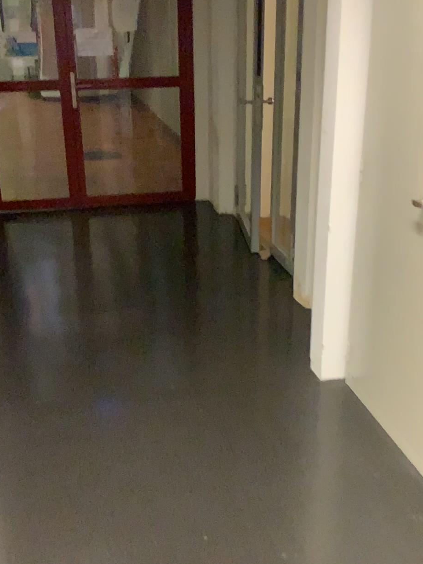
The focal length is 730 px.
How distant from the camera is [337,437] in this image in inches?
113

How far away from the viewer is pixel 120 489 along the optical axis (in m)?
2.55

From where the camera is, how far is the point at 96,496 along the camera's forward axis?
8.25ft

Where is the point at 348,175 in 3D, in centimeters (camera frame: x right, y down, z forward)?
(55, -42, 295)

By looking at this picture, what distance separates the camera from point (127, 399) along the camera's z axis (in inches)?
125

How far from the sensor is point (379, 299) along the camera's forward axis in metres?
2.86

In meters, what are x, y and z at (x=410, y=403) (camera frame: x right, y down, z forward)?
(0.72, 0.44, 2.64)

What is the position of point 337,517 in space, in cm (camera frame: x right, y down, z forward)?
(42, 78, 240)

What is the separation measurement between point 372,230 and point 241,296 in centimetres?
161

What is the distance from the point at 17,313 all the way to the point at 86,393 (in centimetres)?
110

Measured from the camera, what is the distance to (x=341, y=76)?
113 inches

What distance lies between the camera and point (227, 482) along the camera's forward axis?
2.59m

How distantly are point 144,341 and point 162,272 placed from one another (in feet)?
3.51

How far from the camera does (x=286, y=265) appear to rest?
4.91 m

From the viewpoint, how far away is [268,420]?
301 centimetres
